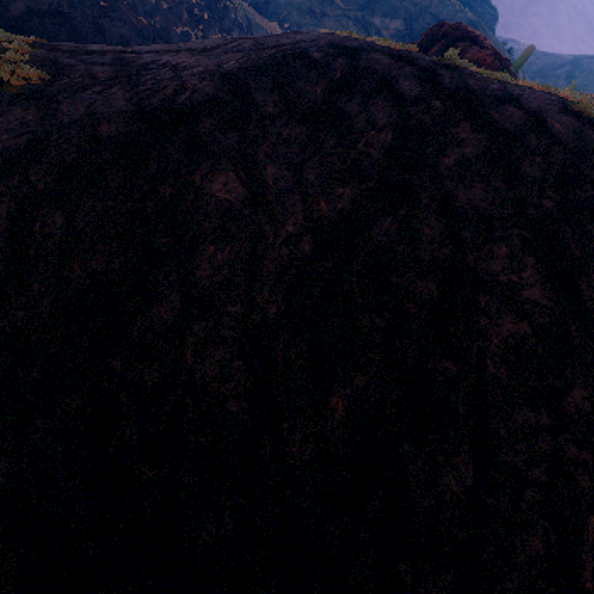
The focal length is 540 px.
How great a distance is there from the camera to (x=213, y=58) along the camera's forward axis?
13.0 m

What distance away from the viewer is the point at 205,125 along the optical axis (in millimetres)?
10078

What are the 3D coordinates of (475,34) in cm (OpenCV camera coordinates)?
(528, -793, 1694)

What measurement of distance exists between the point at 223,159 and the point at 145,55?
6.12m

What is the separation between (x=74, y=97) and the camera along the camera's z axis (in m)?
10.5

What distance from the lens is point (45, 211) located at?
322 inches

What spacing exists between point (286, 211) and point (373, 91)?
12.5 ft

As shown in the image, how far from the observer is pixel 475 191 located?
8.91 meters

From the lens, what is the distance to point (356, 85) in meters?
11.1

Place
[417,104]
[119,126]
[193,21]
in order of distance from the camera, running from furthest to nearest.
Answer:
1. [193,21]
2. [417,104]
3. [119,126]

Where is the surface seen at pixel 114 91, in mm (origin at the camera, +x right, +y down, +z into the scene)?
(-3787, -4278, 10856)

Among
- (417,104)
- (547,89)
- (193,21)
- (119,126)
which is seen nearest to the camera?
(119,126)

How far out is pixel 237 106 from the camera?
1059 cm

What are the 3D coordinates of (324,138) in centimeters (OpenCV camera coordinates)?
(45, -291, 1000)

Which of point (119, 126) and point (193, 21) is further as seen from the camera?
point (193, 21)

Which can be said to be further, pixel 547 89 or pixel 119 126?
pixel 547 89

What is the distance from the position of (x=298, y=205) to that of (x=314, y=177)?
0.71 metres

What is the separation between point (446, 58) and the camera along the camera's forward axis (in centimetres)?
1284

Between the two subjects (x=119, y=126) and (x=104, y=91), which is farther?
(x=104, y=91)

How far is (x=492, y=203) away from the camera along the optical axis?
8.72m

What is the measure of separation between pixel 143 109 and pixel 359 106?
416 cm

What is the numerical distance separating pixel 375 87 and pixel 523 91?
2762 millimetres

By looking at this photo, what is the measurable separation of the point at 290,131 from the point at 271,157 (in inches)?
33.5
